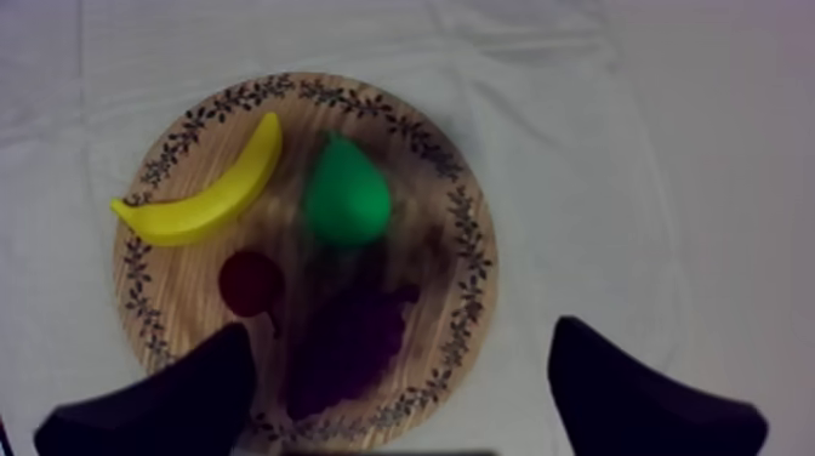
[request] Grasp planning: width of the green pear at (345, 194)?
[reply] around 6.1 cm
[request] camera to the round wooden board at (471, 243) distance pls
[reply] around 37.8 cm
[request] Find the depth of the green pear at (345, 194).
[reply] around 31.5 cm
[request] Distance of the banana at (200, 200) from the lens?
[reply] around 30.6 cm
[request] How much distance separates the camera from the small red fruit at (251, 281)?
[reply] around 30.6 cm
